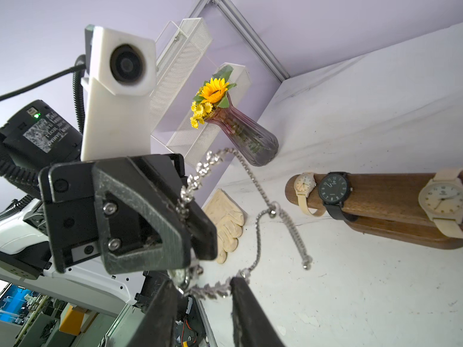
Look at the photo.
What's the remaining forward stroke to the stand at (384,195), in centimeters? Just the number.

13.6

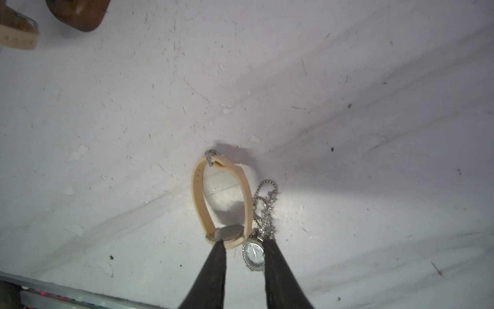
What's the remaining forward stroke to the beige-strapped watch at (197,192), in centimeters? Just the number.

6.9

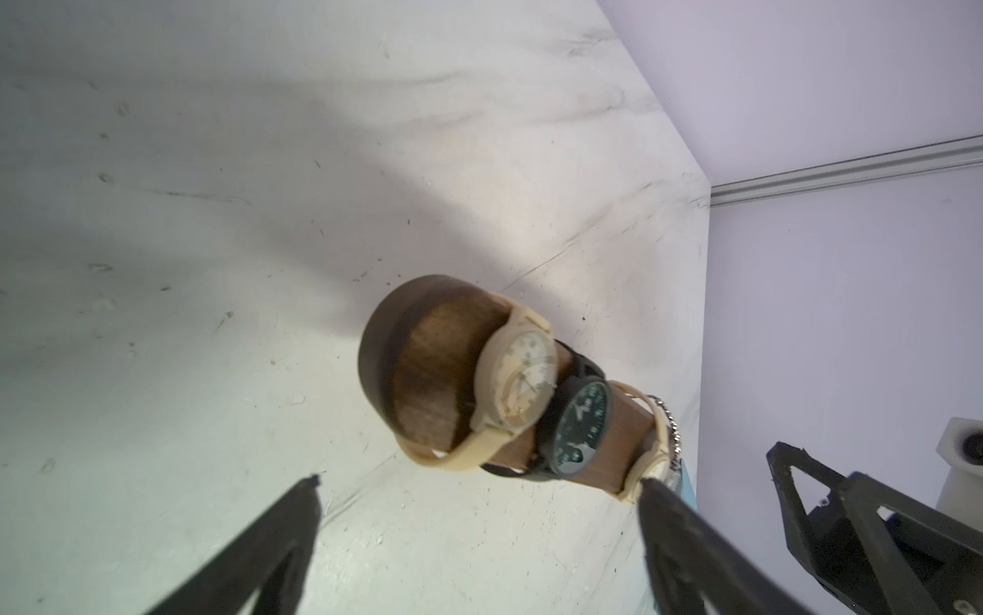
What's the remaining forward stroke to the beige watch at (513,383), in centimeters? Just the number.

2.1

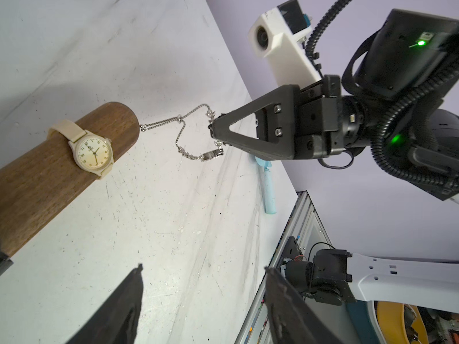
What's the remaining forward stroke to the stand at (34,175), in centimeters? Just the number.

6.9

